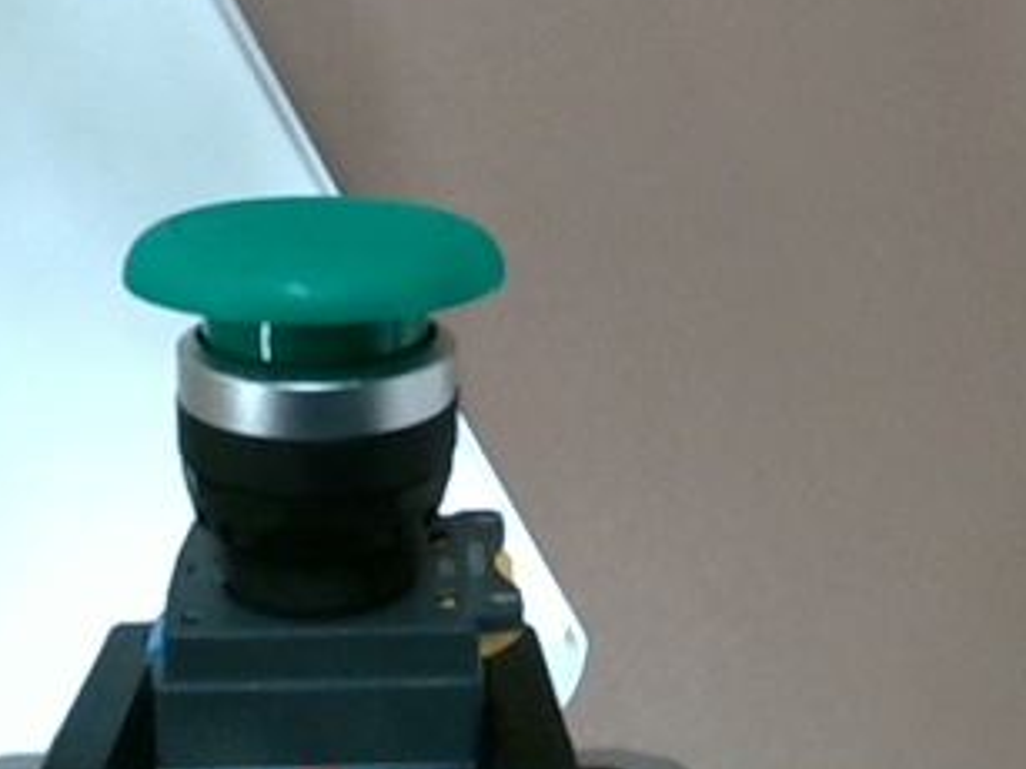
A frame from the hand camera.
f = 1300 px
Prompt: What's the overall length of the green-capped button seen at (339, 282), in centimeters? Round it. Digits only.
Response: 4

